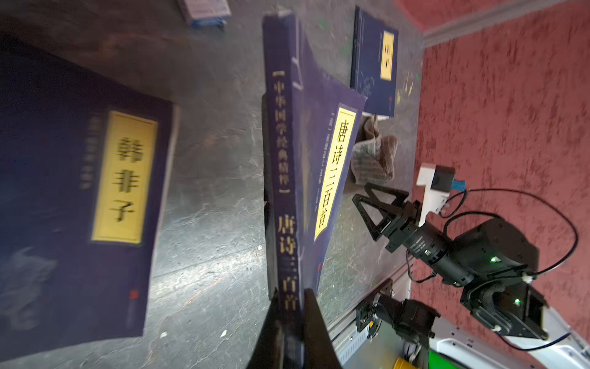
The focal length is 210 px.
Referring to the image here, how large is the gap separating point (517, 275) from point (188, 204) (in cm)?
42.1

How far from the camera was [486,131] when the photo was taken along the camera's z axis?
0.634 m

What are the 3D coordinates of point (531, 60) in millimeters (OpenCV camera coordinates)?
(647, -310, 560)

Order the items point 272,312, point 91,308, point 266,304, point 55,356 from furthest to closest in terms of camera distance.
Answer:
point 266,304 > point 55,356 > point 91,308 > point 272,312

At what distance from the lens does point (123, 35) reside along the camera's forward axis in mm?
190

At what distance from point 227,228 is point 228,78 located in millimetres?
179

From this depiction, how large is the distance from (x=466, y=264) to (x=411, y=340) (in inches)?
12.29

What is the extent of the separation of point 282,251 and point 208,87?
235 millimetres

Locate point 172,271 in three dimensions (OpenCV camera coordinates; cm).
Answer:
(-13.7, 9.4, 23.5)

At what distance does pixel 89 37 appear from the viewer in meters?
0.176

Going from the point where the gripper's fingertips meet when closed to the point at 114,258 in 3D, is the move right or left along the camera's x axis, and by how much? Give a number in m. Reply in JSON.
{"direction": "left", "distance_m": 0.139}

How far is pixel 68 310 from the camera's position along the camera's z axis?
0.148m

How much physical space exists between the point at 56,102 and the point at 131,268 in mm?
122

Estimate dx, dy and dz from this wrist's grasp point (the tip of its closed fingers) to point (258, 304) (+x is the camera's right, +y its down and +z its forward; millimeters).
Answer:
(-53, 126, 227)

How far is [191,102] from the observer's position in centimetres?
23.3

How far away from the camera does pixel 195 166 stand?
243 millimetres

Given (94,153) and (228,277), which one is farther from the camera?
(228,277)

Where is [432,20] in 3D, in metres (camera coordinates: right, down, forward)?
(0.432, -0.470, 0.638)

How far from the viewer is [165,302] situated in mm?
233

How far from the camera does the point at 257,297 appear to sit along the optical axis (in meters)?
0.320

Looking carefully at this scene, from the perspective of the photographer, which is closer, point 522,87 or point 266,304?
point 266,304

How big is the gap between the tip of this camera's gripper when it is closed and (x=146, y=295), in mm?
154

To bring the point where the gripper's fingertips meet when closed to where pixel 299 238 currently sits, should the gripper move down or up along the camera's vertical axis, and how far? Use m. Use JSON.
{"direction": "up", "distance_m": 0.033}

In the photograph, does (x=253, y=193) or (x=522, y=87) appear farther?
(x=522, y=87)

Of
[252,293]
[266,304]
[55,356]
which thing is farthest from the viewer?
[266,304]

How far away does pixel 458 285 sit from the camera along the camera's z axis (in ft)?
1.080

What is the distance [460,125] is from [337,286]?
635mm
